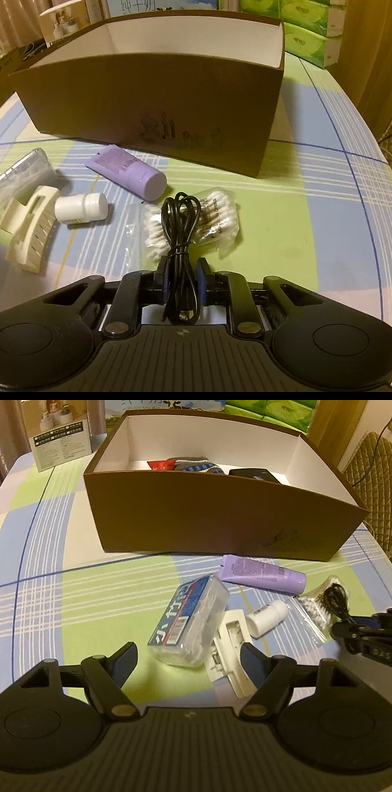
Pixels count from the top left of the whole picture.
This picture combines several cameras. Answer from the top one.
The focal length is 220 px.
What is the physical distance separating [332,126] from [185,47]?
0.285 m

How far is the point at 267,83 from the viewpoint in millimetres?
138

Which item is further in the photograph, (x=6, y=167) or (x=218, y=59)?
(x=6, y=167)

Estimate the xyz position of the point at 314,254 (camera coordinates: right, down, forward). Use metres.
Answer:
(0.104, 0.050, 0.173)

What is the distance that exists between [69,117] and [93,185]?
0.101 m

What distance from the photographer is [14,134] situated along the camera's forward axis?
306 millimetres

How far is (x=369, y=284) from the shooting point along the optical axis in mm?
150

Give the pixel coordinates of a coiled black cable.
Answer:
(180, 223)

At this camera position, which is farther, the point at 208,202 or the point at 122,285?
the point at 208,202

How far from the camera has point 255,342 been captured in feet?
0.161

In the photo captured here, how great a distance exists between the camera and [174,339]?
51 mm

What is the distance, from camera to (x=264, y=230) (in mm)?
190

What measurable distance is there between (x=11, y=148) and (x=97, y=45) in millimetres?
254

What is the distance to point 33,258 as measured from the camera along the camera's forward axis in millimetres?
159

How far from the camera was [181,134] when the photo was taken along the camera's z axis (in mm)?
212

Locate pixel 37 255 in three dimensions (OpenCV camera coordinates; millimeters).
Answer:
(-145, 53, 164)

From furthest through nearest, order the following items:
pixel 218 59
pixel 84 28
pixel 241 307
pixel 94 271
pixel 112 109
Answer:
pixel 84 28 > pixel 112 109 > pixel 94 271 > pixel 218 59 > pixel 241 307

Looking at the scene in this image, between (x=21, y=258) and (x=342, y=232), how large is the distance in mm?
298
